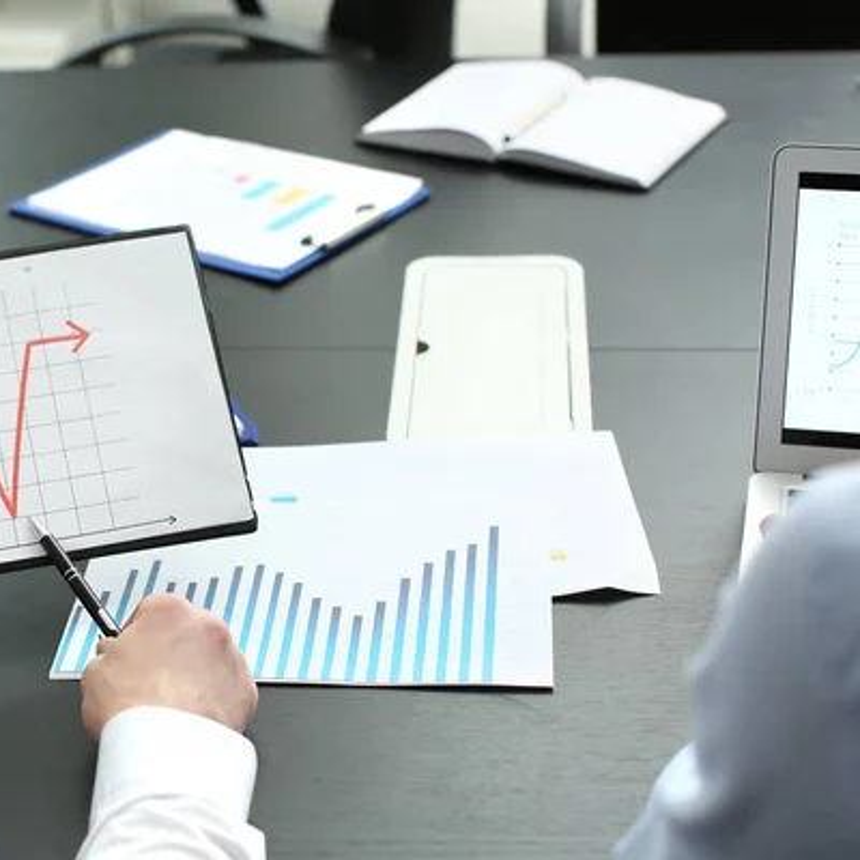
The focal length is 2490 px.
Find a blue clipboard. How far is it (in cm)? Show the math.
Position in the image: (216, 259)
Edges: (9, 207), (426, 198)
Size in pixels = sqrt((426 - 9)^2 + (207 - 198)^2) = 417 px
True size: about 33.9 cm
Depth = focal length * true size / size in pixels = 2490 * 33.9 / 417 = 202.4 cm
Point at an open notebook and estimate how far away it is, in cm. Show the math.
Position in the image: (549, 121)
Edges: (377, 117), (712, 130)
Size in pixels = sqrt((712 - 377)^2 + (130 - 117)^2) = 335 px
True size: about 28.2 cm
Depth = focal length * true size / size in pixels = 2490 * 28.2 / 335 = 209.6 cm
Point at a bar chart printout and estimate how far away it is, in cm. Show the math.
Position in the image: (347, 603)
Edges: (93, 585), (549, 620)
Size in pixels = sqrt((549 - 93)^2 + (620 - 585)^2) = 457 px
True size: about 27.7 cm
Depth = focal length * true size / size in pixels = 2490 * 27.7 / 457 = 150.9 cm
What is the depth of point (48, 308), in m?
1.574
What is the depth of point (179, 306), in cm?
157.5
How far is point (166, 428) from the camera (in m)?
1.544
